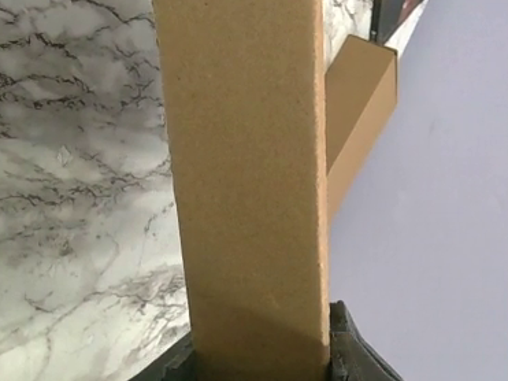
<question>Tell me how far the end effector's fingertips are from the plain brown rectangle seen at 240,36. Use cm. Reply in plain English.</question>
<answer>Close to 8.0 cm.</answer>
